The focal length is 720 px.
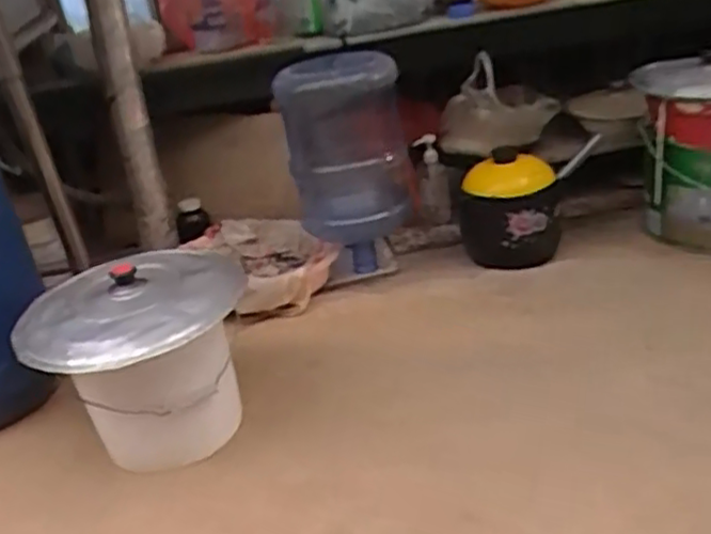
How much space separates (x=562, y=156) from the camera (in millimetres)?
1793

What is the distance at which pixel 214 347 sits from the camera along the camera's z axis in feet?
3.822

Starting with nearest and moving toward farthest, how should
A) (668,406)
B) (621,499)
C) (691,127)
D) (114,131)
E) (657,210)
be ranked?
(621,499) < (668,406) < (691,127) < (657,210) < (114,131)

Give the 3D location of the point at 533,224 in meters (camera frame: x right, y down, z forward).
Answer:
(0.377, -0.089, 1.521)

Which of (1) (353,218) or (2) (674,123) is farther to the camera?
(1) (353,218)

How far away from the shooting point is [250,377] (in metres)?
1.345

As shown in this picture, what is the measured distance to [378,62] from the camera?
1.508 m

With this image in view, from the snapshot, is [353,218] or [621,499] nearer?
[621,499]

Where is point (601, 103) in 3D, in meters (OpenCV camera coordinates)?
(0.648, -0.431, 1.889)

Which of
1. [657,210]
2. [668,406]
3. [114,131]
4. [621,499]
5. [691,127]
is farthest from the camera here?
[114,131]

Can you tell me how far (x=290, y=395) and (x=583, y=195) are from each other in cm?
95.1

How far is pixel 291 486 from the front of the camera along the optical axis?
1073mm

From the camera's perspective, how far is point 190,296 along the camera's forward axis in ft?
3.683

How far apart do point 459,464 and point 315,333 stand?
48.7 cm

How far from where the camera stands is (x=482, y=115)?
74.09 inches

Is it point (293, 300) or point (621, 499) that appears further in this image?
point (293, 300)

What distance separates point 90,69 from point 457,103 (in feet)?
2.997

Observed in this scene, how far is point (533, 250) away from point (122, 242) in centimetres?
107.8

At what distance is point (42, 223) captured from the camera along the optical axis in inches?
68.95

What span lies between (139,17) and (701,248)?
137.6 cm

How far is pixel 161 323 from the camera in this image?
104.3cm

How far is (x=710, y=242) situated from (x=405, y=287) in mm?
645

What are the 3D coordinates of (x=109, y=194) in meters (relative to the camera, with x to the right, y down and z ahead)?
(-0.648, -0.190, 1.889)
